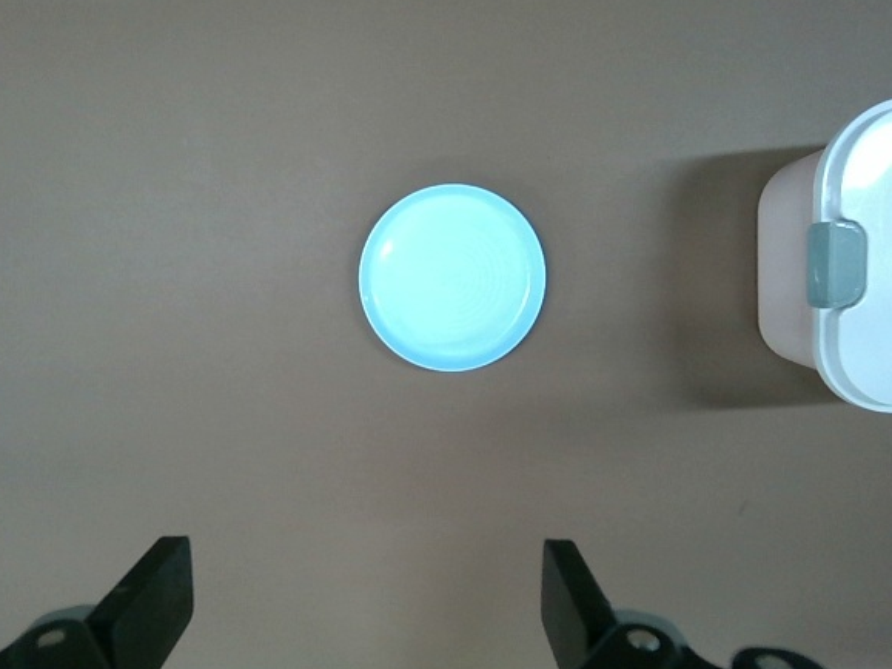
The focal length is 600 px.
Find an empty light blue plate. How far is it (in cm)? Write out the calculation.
Pixel: (455, 278)
Edges: (452, 184), (452, 372)
Span in the image = 372 − 184 = 188 px
True span ≈ 18.8 cm
Distance from the camera = focal length × true span / span in the image = 600 × 18.8 / 188 = 60.0 cm
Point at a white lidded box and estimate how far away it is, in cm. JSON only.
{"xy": [861, 278], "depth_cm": 44.5}
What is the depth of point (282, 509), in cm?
65.5
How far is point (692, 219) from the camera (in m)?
0.598
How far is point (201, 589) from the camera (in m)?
0.672
